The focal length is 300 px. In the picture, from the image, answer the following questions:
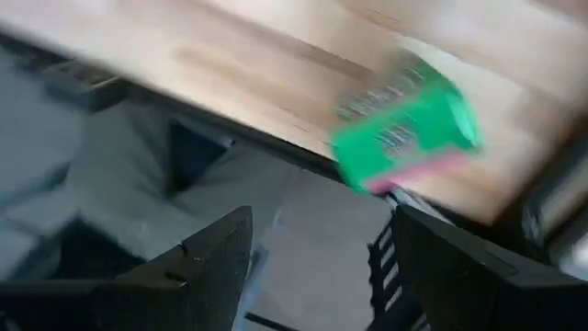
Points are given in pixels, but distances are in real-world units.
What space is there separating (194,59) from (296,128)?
11.7cm

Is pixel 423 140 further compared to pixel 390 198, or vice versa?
pixel 390 198

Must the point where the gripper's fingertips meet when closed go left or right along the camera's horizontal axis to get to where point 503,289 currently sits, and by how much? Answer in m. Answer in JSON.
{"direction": "right", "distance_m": 0.029}

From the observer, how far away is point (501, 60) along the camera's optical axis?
23.8 centimetres

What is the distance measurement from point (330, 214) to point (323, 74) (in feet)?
3.564

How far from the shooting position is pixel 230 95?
29.2 cm

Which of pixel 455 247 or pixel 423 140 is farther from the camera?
pixel 423 140

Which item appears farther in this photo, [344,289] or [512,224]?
[344,289]

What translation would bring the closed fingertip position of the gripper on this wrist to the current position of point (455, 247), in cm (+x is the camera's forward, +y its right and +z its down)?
(-3.8, 2.7, 0.1)

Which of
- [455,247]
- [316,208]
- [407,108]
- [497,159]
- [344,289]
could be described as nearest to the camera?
[455,247]

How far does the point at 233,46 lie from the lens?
0.270 meters

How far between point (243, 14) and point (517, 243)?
0.328m

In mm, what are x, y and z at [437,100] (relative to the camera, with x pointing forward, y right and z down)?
(144, 67, -32)

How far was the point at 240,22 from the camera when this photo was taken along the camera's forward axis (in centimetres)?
26.0

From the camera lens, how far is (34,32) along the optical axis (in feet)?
0.976

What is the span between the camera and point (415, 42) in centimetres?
24.3

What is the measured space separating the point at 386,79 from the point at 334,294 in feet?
4.872

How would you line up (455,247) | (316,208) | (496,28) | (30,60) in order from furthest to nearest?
(316,208) > (30,60) > (496,28) > (455,247)

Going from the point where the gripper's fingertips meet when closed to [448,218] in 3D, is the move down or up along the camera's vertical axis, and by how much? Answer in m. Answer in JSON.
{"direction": "down", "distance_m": 0.036}

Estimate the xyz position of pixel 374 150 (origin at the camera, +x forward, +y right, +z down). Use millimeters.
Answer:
(161, 40, -9)

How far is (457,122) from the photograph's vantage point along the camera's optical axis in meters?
0.147

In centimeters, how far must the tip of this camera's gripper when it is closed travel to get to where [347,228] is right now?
126.1

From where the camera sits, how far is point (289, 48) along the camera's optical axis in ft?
0.861

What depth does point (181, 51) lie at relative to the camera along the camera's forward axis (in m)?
0.281

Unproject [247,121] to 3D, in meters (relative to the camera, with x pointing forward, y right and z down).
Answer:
(0.301, -0.053, -0.045)

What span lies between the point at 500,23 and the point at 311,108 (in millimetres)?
163

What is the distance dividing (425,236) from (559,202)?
0.266 m
